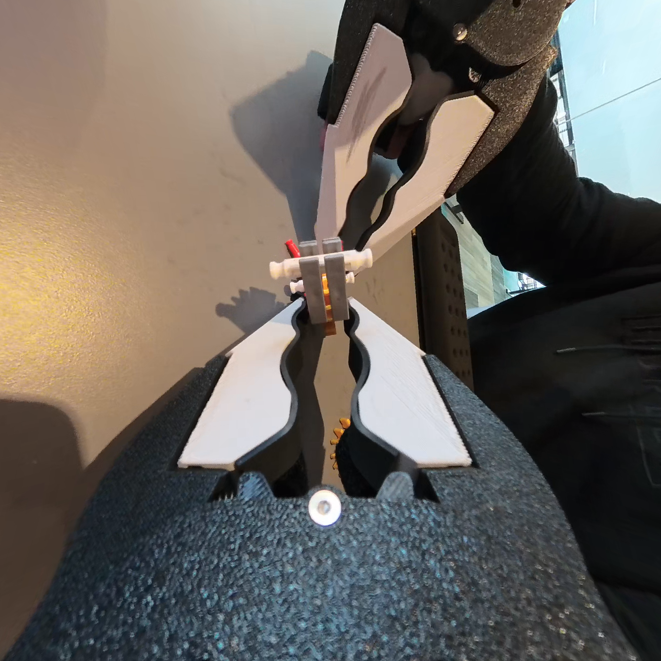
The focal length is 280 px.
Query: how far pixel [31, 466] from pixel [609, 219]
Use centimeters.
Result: 49.9 cm.
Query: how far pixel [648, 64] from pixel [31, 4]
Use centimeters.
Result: 394.5 cm.
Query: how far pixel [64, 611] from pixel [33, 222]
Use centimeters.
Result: 9.4 cm.
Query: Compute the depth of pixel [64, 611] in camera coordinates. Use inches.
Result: 1.7 in.
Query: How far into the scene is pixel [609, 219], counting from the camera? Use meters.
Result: 0.320 m.
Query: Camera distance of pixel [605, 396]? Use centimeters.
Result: 29.8 cm.
